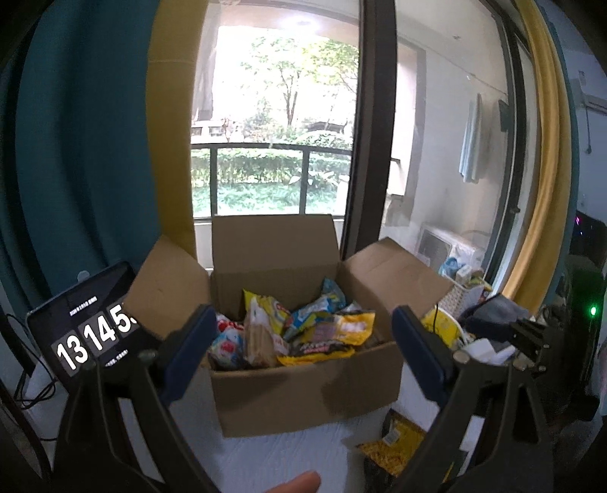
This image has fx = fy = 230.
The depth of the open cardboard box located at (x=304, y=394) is 23.4 cm.
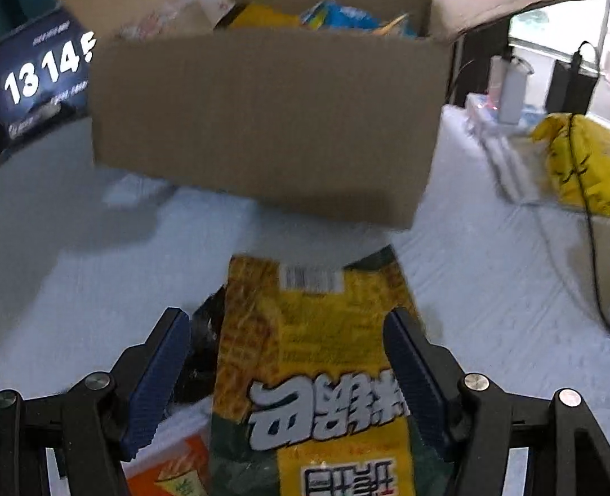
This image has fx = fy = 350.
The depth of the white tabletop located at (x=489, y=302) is 19.5 cm.
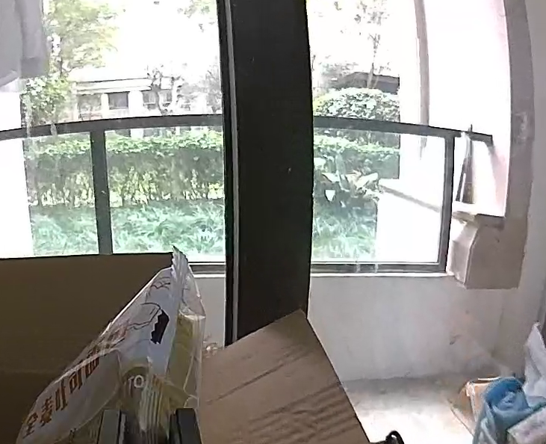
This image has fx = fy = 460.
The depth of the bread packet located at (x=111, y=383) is 11.5 cm.
